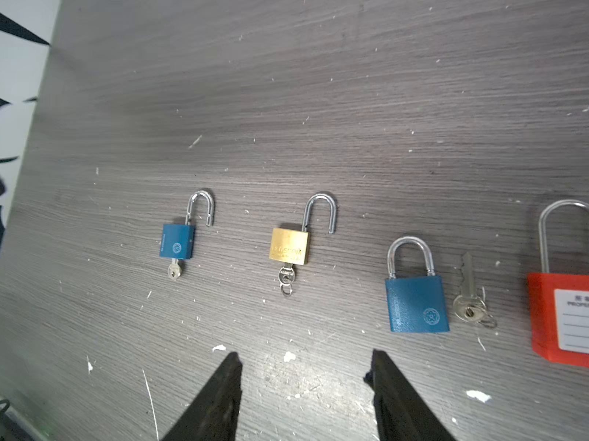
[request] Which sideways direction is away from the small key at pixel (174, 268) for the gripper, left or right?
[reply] right
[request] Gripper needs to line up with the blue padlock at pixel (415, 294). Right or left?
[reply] right
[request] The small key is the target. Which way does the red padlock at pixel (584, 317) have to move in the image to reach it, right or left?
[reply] left
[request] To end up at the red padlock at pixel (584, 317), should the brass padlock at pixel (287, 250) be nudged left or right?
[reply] right
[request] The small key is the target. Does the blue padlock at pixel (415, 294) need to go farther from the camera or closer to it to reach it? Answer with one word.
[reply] farther
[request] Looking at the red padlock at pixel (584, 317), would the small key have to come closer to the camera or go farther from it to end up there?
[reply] closer
